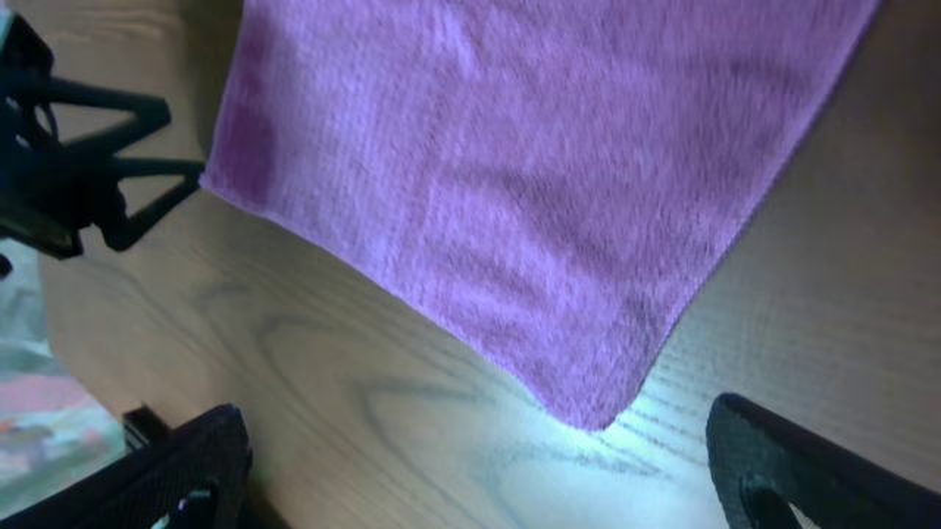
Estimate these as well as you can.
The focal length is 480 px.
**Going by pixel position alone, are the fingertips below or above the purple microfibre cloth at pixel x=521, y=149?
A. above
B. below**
B

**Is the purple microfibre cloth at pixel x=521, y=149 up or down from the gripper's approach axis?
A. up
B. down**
A

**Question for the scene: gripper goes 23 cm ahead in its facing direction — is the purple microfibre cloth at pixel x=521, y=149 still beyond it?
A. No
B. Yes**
A

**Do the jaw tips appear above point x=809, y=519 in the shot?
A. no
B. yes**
B

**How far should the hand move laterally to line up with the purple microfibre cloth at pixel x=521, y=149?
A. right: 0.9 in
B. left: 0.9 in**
A

